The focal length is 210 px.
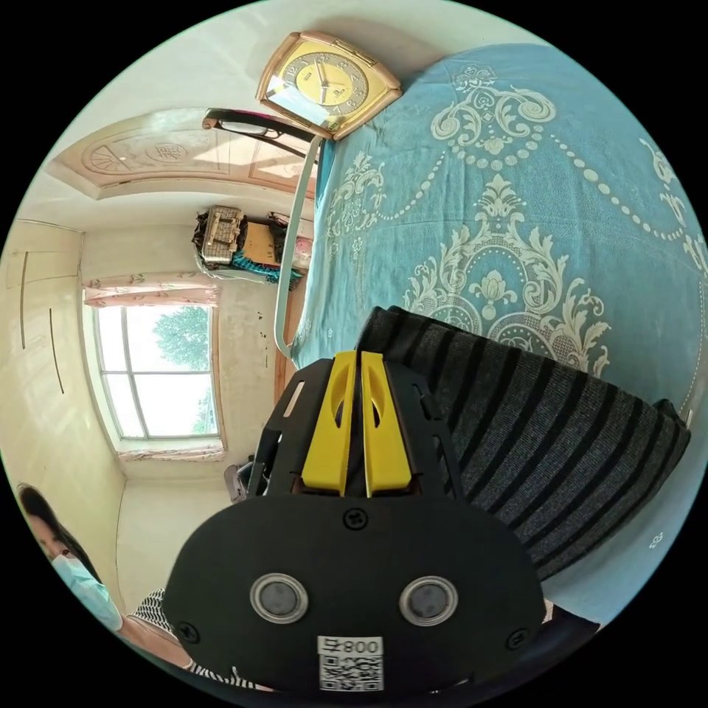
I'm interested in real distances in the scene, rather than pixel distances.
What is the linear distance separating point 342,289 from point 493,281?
38.0 cm

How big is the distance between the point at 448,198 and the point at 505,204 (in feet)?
0.333

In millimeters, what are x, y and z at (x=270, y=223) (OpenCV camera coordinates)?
(-947, -1495, 1871)

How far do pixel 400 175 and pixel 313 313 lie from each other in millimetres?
478

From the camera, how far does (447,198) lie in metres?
0.256

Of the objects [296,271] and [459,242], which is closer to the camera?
[459,242]

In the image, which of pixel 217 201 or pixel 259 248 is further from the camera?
pixel 259 248

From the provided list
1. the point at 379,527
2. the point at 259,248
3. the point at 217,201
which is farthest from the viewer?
the point at 259,248

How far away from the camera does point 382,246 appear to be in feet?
1.291

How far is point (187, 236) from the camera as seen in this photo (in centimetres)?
189.1

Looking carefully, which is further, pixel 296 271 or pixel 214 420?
pixel 214 420

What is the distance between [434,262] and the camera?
0.294m

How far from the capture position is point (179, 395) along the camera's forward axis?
2.686m

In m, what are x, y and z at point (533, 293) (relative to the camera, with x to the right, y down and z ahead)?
(0.204, -0.076, 0.178)

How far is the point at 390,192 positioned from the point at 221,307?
114.70 inches

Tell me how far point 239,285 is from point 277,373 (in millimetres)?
1498

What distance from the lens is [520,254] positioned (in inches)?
7.25

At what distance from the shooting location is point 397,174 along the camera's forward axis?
13.22 inches

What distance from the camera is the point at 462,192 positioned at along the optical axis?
0.760 feet

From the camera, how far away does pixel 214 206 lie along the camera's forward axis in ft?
4.595

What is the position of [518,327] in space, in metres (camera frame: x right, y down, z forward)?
(0.190, -0.037, 0.196)

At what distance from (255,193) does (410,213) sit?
1.849m

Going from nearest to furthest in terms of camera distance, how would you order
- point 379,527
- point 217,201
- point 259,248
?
point 379,527, point 217,201, point 259,248
